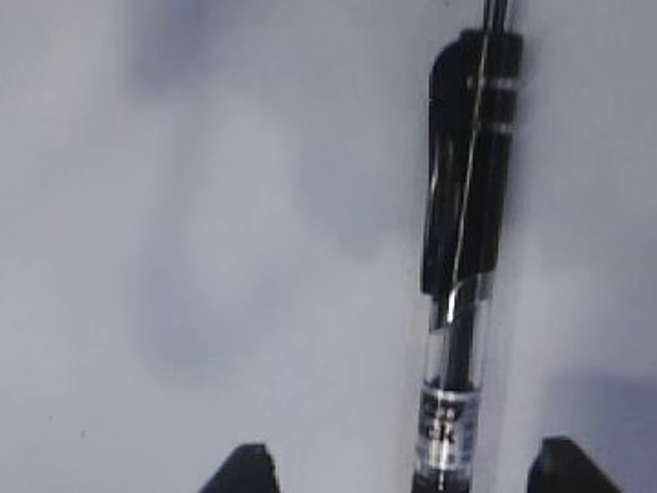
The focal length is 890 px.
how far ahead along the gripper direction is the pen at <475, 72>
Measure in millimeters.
61
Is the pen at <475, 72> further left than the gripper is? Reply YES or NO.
NO
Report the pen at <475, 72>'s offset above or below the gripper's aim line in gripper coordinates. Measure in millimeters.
up 40
